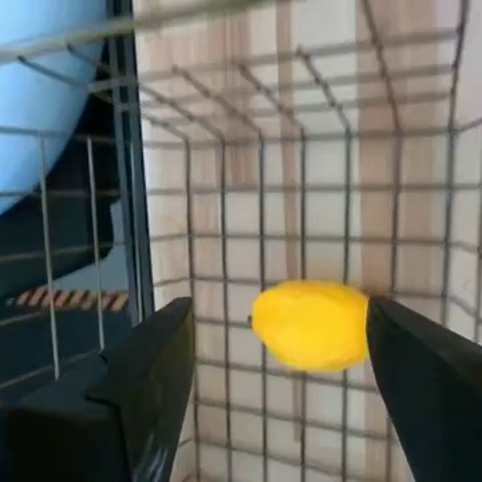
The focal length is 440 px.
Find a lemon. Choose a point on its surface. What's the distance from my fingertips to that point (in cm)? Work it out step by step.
Where the fingertips would meet: at (283, 317), depth ≈ 10.9 cm
Lemon: at (309, 323), depth ≈ 21.1 cm
Ahead = object depth − fingertip depth = 21.1 − 10.9 = 10.2 cm
Right of the fingertips ≈ 2.3 cm
Down from the fingertips ≈ 2.0 cm
Distance = √(ahead² + right² + down²) = √(10.2² + 2.3² + 2.0²) = 10.6 cm
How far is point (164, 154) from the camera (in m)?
0.286
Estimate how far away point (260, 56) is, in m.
0.253
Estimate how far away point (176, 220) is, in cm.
28.7
